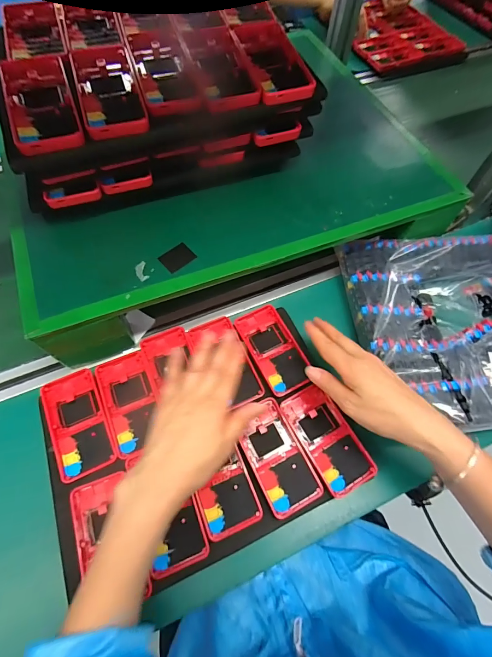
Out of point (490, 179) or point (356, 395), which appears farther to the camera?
point (490, 179)

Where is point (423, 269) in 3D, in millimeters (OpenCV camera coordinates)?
(256, -86, 487)

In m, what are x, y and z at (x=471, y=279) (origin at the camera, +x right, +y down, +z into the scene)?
(0.307, -0.067, 0.459)

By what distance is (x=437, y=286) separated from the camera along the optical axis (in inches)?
18.40

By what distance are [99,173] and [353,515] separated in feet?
1.622

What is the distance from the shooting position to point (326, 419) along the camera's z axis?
42.1 cm

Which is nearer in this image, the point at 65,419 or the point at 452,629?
the point at 452,629

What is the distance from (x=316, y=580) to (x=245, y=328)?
30.9cm

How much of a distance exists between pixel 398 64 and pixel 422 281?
67.5cm

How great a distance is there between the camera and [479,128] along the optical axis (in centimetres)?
69.1

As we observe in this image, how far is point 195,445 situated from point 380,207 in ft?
1.268

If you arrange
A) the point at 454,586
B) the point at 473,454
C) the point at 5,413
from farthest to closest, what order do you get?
the point at 5,413 → the point at 454,586 → the point at 473,454

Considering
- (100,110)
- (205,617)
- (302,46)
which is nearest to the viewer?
(100,110)

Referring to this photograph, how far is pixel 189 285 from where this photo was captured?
0.401 m

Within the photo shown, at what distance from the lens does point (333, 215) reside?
1.475 ft

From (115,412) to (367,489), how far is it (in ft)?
1.031

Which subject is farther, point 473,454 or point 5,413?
point 5,413

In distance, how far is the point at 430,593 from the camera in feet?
1.203

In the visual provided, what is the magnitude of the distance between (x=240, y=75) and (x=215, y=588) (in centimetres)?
56.3

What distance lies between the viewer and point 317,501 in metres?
0.377

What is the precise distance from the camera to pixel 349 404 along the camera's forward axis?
0.345 metres

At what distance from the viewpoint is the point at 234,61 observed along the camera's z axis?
390 mm

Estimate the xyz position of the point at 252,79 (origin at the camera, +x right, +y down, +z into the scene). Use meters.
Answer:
(0.007, -0.275, 0.373)
